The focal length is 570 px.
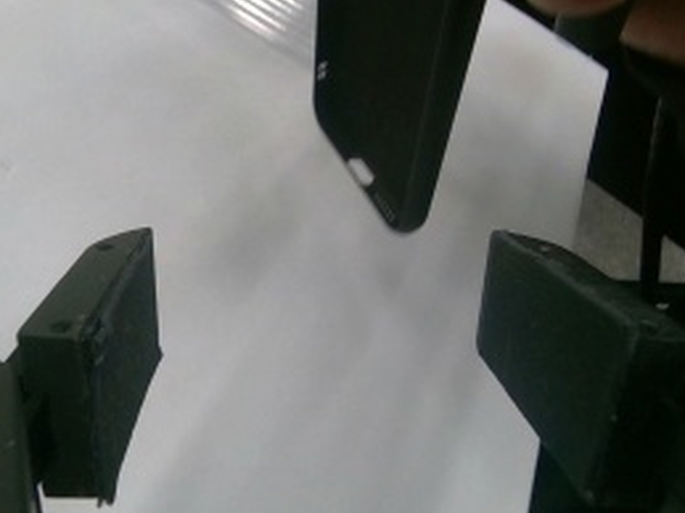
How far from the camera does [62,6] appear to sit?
0.882 feet

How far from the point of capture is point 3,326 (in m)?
0.18

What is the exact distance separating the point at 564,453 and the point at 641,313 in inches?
0.90

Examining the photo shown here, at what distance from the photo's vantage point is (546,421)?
9.2 centimetres

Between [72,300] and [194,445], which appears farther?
[194,445]

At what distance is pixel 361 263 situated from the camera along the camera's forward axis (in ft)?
0.88

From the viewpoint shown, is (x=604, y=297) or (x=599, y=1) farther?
(x=599, y=1)

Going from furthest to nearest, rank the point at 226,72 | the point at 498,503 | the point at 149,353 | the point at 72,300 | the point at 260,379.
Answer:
the point at 226,72
the point at 498,503
the point at 260,379
the point at 149,353
the point at 72,300

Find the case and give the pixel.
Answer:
(395, 72)

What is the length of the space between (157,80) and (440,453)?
0.694 ft

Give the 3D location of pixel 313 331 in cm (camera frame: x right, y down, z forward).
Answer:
(-1.2, 3.1, 23.5)

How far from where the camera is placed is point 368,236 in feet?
0.92

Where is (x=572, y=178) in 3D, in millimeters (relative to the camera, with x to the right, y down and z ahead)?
(144, -50, 388)

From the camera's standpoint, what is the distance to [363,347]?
0.24 m

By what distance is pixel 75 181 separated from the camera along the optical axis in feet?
0.72

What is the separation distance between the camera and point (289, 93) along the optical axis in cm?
30.9
